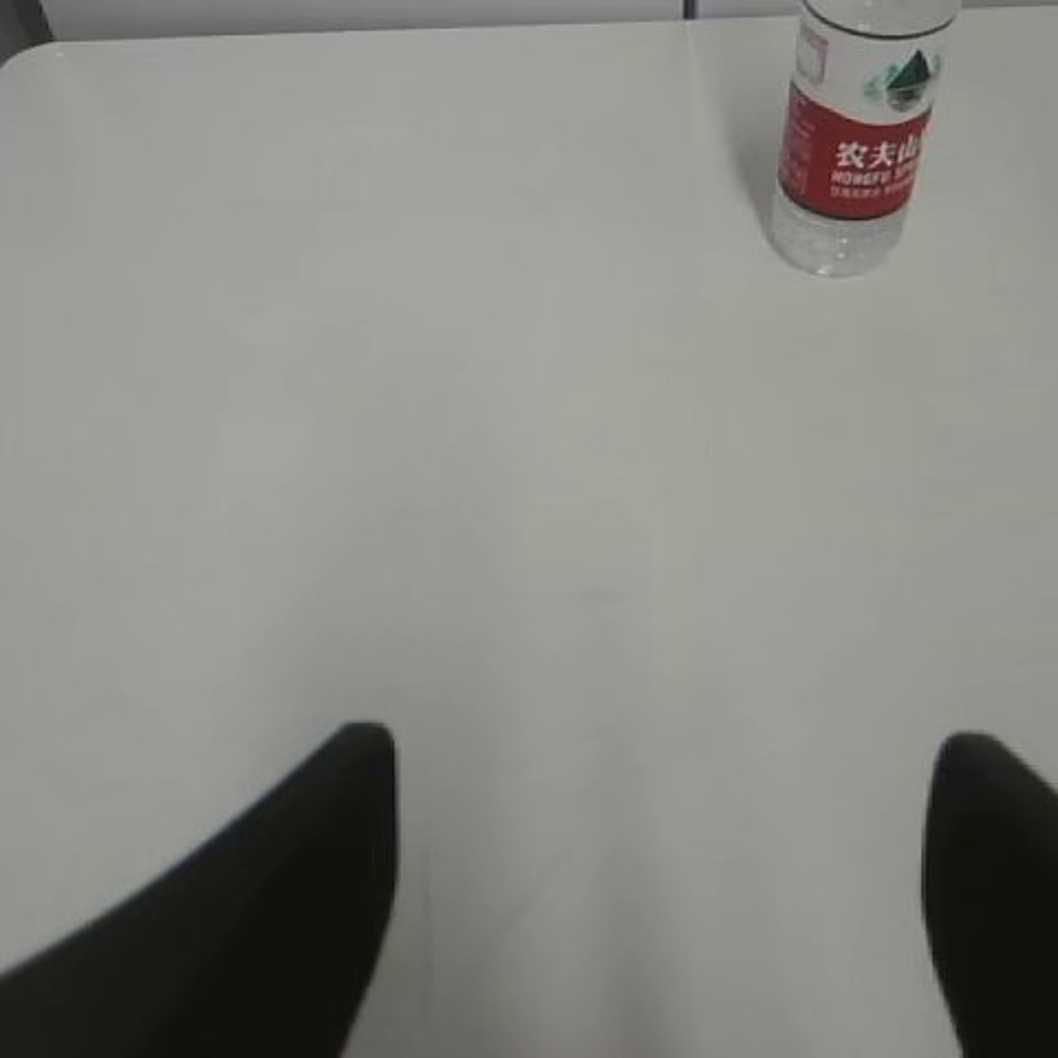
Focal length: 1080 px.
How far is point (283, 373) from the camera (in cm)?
46.7
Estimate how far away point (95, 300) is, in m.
0.495
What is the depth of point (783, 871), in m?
0.333
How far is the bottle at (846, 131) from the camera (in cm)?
46.7
